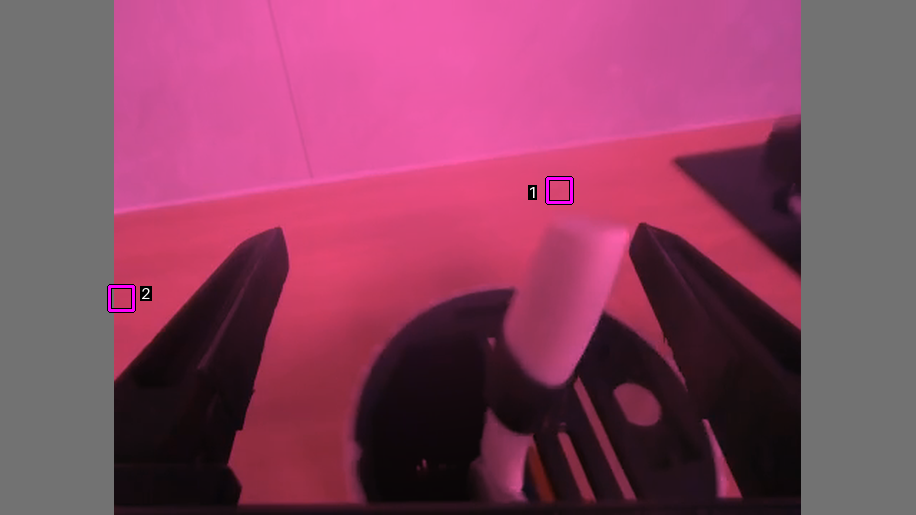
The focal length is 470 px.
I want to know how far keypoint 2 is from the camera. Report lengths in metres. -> 0.476
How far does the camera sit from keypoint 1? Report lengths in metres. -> 0.663
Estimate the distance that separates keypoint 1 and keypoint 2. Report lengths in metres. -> 0.557
